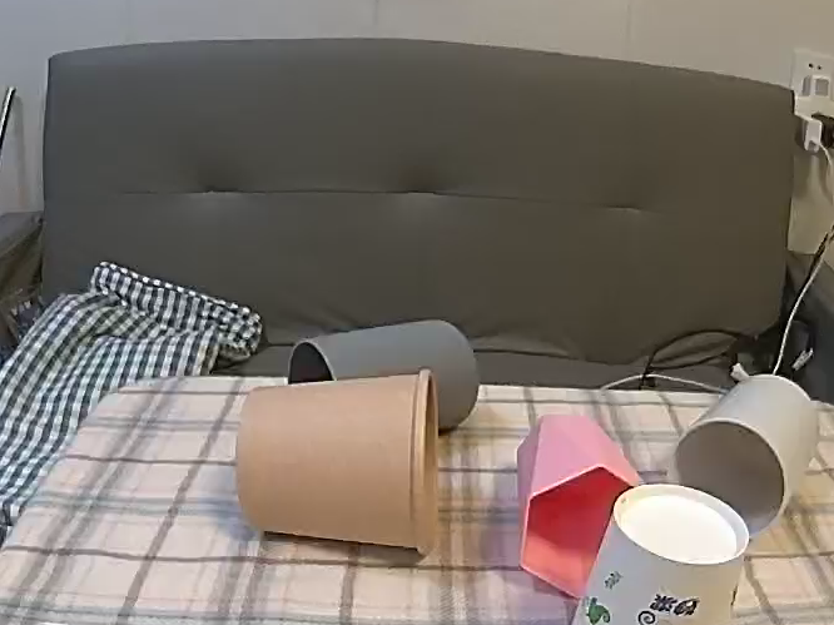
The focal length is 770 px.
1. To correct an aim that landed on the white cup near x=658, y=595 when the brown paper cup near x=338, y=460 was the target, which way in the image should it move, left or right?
left
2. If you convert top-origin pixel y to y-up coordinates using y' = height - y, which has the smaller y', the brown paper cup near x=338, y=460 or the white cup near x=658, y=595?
the white cup
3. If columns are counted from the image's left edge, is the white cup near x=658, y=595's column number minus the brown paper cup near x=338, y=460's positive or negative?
positive
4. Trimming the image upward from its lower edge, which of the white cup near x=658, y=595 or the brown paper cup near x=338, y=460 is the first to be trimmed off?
the white cup
